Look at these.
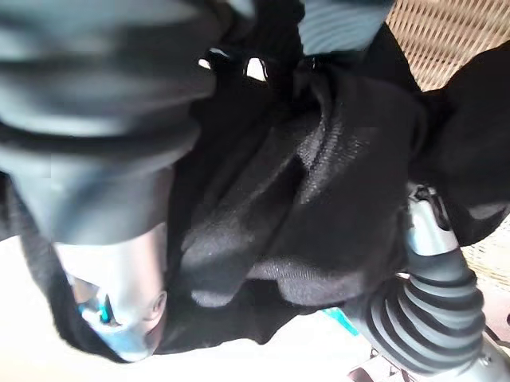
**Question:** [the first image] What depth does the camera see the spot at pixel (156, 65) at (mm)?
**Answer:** Approximately 51 millimeters

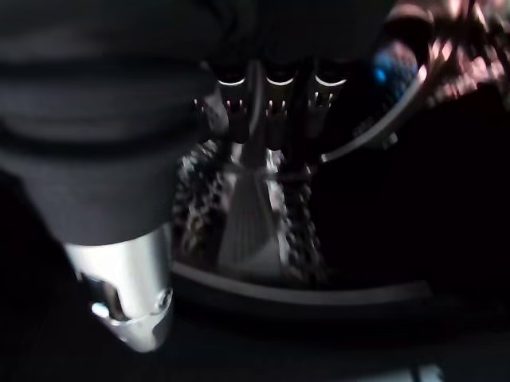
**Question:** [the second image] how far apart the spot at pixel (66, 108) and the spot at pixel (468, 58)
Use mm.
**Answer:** Approximately 181 millimeters

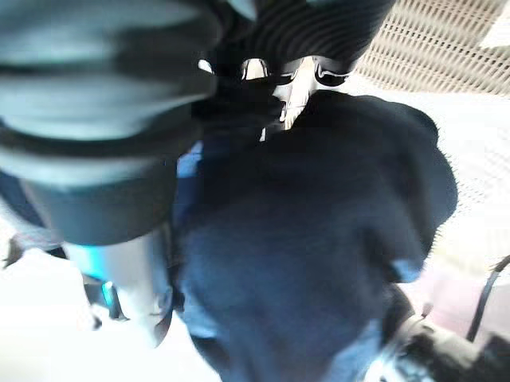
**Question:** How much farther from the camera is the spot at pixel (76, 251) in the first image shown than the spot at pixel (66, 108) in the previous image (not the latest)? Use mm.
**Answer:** 32 millimeters

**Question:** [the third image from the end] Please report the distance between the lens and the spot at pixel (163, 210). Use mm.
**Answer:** Approximately 79 millimeters

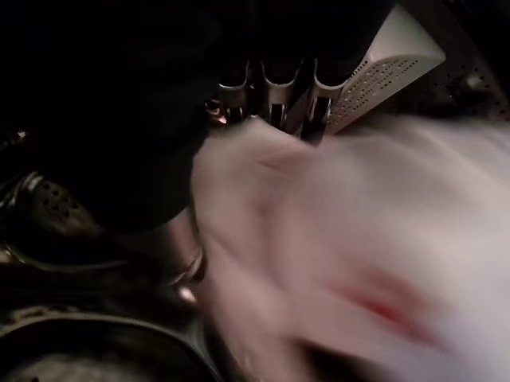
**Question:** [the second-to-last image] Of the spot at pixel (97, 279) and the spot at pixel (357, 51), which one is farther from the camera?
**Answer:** The spot at pixel (357, 51)

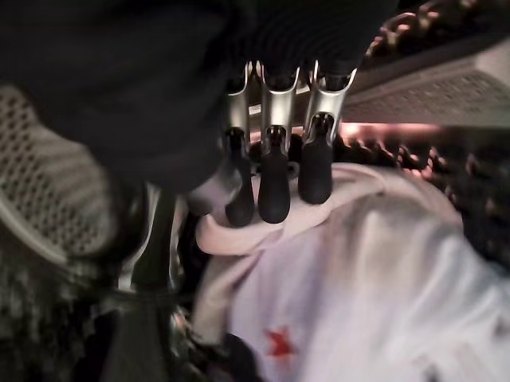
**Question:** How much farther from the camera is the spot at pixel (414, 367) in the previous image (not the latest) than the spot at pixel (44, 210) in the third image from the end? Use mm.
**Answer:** 23 millimeters

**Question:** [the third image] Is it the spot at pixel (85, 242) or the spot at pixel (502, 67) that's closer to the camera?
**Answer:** The spot at pixel (85, 242)

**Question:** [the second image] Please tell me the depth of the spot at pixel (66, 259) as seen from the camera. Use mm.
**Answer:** Approximately 128 millimeters

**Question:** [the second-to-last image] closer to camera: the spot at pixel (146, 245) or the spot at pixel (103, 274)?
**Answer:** The spot at pixel (146, 245)

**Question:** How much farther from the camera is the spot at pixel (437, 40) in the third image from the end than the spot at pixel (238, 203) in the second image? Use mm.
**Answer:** 162 millimeters

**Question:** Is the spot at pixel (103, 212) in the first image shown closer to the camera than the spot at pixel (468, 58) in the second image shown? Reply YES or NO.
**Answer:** YES

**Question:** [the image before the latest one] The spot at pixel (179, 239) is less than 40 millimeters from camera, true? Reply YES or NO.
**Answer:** NO

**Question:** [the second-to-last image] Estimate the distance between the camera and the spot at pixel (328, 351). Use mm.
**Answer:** Approximately 85 millimeters

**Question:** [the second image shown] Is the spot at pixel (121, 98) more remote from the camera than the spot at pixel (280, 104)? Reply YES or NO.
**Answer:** NO

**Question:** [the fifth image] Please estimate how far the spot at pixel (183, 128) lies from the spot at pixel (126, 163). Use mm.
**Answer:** Approximately 19 millimeters

